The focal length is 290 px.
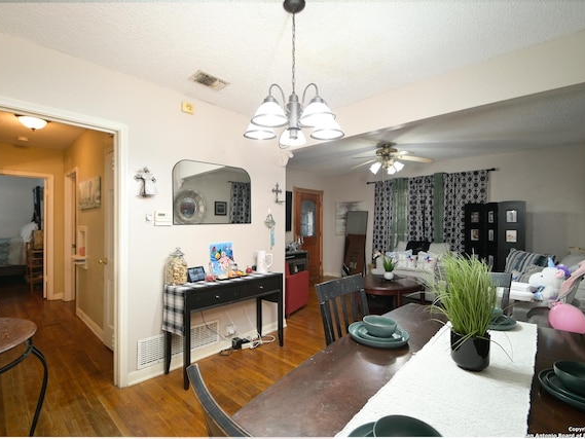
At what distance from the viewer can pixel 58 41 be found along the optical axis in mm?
1826

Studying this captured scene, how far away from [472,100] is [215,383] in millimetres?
2907

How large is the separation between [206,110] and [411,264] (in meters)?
3.98

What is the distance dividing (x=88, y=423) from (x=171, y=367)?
29.7 inches

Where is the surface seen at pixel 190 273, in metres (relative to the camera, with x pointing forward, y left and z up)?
(2.53, 0.91, -0.48)

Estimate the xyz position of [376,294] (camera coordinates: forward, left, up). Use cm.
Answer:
(349, -100, -90)

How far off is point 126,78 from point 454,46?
242 cm

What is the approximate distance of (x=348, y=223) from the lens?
6.78 metres

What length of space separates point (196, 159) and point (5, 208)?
645cm

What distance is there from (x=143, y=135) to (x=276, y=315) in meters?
2.36

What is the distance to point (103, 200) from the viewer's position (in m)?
3.10

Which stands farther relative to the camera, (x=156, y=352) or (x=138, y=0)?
(x=156, y=352)

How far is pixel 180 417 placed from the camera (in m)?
1.85

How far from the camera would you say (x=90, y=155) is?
11.3 feet

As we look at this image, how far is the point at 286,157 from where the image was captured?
3.44m

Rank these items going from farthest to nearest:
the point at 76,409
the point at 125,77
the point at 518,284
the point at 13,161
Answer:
1. the point at 13,161
2. the point at 518,284
3. the point at 125,77
4. the point at 76,409

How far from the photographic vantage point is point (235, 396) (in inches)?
82.3

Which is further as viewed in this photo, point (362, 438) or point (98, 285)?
point (98, 285)

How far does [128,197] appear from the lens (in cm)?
225

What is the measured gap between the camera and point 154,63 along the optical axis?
6.86 feet

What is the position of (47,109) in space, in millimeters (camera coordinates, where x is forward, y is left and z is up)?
(1880, 1644, 738)

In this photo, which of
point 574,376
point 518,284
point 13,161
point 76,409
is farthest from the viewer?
point 13,161

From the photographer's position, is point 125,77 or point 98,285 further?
point 98,285
